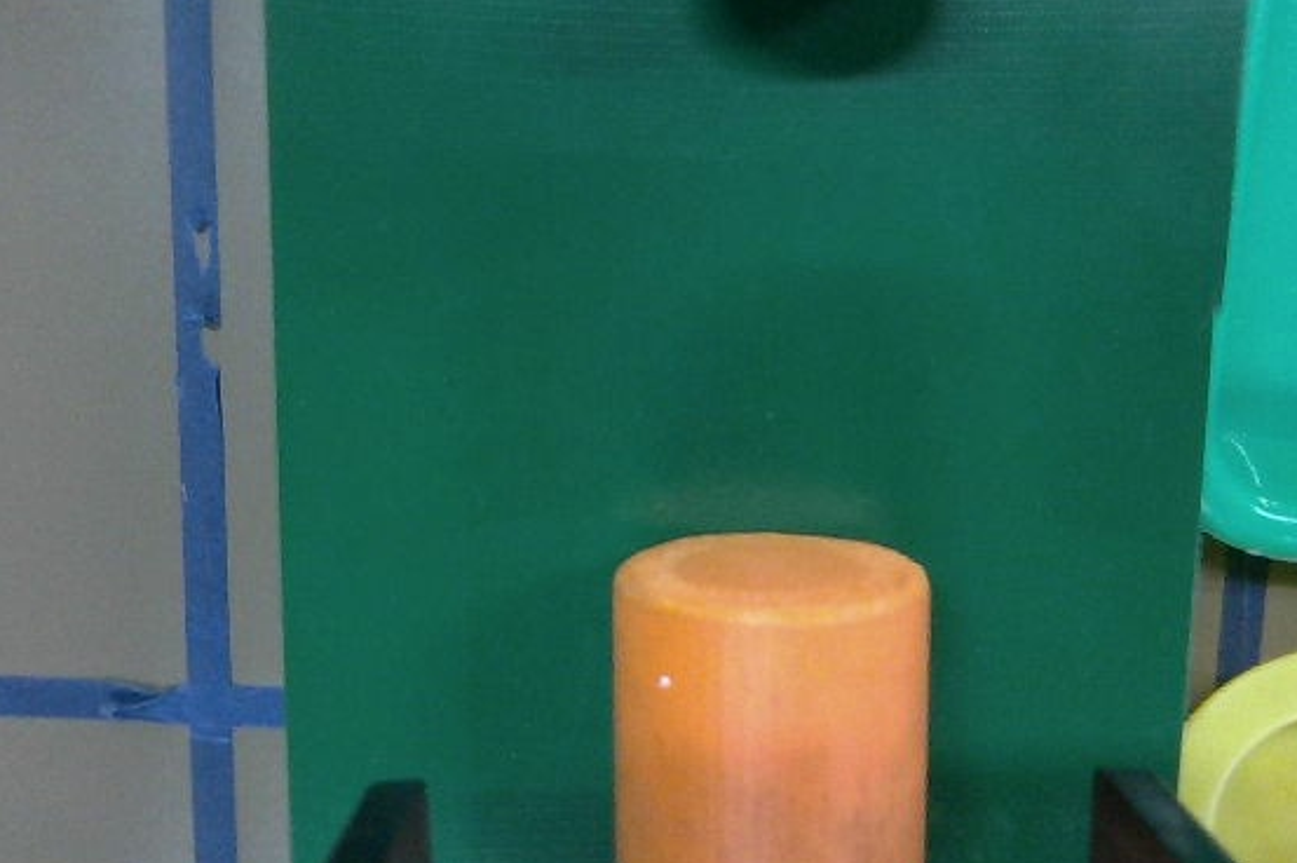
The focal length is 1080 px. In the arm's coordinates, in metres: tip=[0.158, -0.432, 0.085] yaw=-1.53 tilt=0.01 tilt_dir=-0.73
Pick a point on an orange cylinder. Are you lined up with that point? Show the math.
Orange cylinder: at (775, 737)
Going straight down, the gripper lands at: (755, 808)
Gap right in the image ≈ 0.001 m
Gap up in the image ≈ 0.018 m
Image right, in the arm's axes = (cos(yaw), sin(yaw)) = (cos(-1.53), sin(-1.53)) = (0.041, -0.999)
Image up, in the arm's axes = (-sin(yaw), cos(yaw)) = (0.999, 0.041)
Move = gap right × image right + gap up × image up = 0.001 × (0.041, -0.999) + 0.018 × (0.999, 0.041) = (0.018, 0.000) m
Target = tip + move = (0.158, -0.432) + (0.018, 0.000) = (0.176, -0.432) m
Distance to move = √(0.018² + 0.000²) = 0.018 m
Lined up (within 0.02 m)? 0.018 < 0.02, so yes
